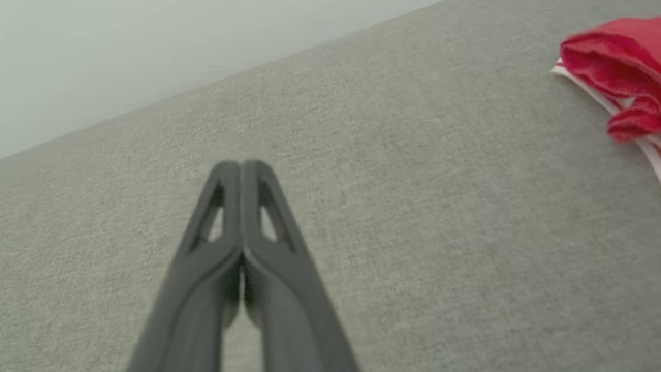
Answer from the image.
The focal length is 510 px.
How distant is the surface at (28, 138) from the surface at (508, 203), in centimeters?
Approximately 66.5 centimeters.
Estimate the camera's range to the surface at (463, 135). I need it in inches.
Approximately 11.4 inches.
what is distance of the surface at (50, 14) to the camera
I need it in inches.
Approximately 22.3 inches.
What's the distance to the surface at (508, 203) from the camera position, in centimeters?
Approximately 24.7 centimeters.
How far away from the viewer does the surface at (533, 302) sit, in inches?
Approximately 8.3 inches.
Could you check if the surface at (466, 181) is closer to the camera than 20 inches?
Yes.
